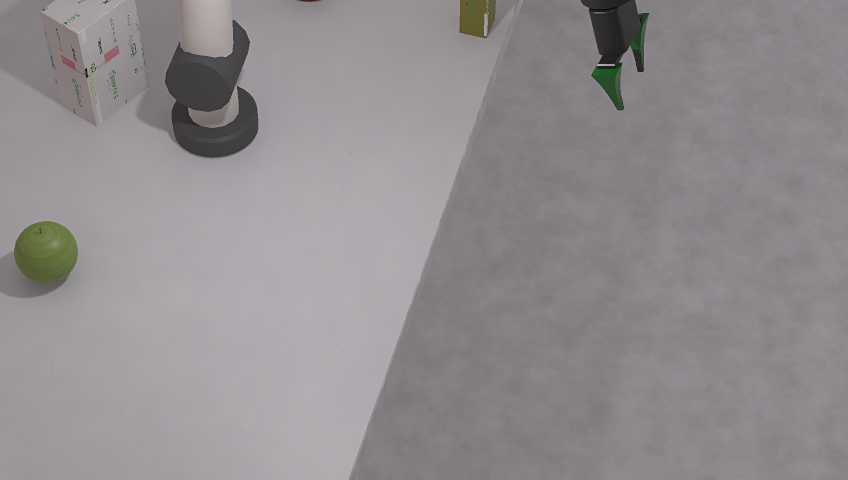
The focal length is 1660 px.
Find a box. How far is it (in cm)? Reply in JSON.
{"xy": [95, 55], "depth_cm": 214.2}
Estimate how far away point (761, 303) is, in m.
3.065
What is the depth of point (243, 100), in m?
2.203
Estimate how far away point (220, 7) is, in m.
2.023
